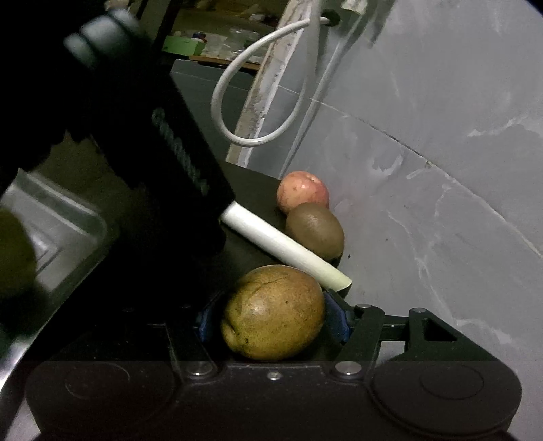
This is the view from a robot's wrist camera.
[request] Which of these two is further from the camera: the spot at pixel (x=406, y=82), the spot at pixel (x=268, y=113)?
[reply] spot at pixel (x=268, y=113)
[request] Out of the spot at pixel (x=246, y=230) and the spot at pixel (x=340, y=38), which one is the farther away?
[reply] spot at pixel (x=340, y=38)
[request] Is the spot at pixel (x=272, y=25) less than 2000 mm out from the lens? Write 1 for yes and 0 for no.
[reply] 1
